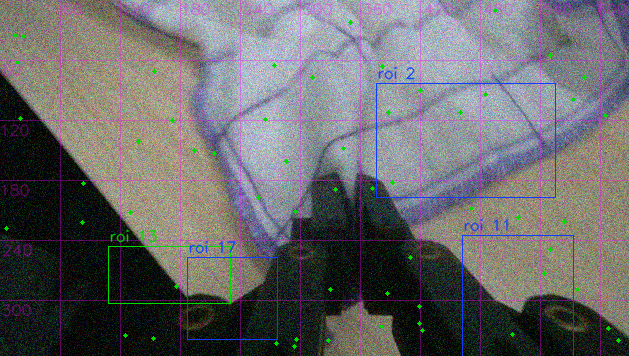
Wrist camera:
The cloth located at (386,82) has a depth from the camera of 15.1 cm.
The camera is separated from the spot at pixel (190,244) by 12.7 cm.
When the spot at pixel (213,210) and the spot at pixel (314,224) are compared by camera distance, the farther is the spot at pixel (213,210).
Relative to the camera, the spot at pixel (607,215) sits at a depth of 14.5 cm.
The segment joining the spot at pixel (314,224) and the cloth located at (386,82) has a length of 10.0 cm.
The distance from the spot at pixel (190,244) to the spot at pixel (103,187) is 4.4 cm.
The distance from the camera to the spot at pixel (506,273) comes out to 13.2 cm.
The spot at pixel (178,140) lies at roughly 14.0 cm from the camera.
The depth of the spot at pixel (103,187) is 13.1 cm.
